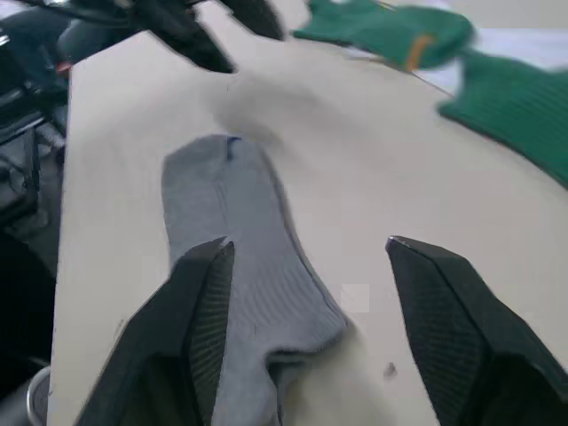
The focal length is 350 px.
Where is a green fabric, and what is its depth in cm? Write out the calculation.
Position in the image: (509, 101)
Edges: (502, 142), (543, 71)
Size in the image = sqrt((543 - 502)^2 + (142 - 71)^2) = 82 px
Actual size ≈ 4.9 cm
Distance = focal length * actual size / size in the image = 350 * 4.9 / 82 = 20.9 cm
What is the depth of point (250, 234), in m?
0.21
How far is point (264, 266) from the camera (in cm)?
19.2
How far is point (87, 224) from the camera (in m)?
0.28
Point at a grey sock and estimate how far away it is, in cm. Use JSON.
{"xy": [219, 185], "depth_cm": 24.6}
